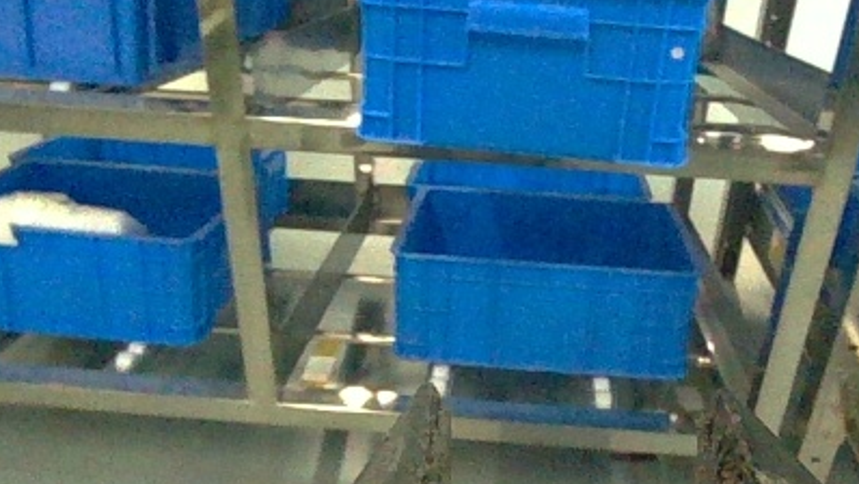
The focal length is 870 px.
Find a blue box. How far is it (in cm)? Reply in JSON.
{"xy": [512, 279], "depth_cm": 116.1}
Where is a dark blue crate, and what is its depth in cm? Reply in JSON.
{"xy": [154, 288], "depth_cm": 120.4}
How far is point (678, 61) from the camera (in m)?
0.77
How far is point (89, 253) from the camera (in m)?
1.19
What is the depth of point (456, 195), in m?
1.44
